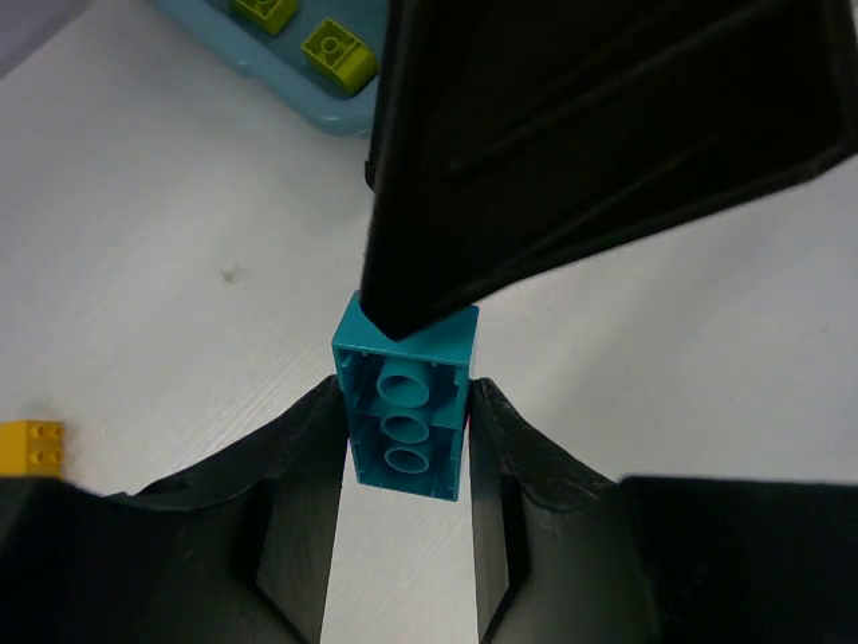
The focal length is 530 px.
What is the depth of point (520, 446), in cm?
9.4
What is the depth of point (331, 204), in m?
0.387
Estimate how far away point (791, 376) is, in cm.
35.8
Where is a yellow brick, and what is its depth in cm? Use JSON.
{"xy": [31, 443], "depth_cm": 32.4}
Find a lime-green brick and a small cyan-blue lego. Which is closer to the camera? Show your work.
Lime-green brick: at (335, 50), depth ≈ 38.4 cm
Small cyan-blue lego: at (404, 388), depth ≈ 13.0 cm
Depths: 13.0 < 38.4
Closer to the camera: small cyan-blue lego
